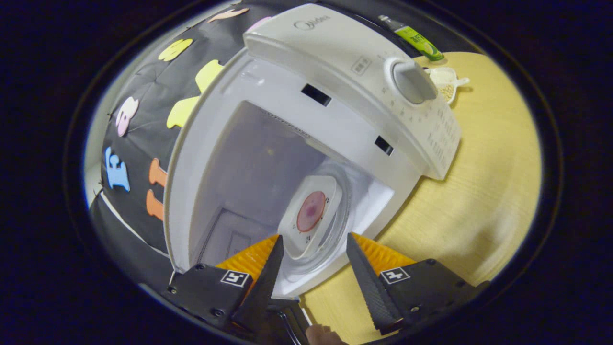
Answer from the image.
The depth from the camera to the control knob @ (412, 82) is 77 millimeters.
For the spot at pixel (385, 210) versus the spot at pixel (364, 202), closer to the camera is the spot at pixel (385, 210).
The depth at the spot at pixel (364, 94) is 87 millimeters.
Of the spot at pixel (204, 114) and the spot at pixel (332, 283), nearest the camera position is the spot at pixel (204, 114).
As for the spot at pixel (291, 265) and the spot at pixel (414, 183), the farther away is the spot at pixel (291, 265).
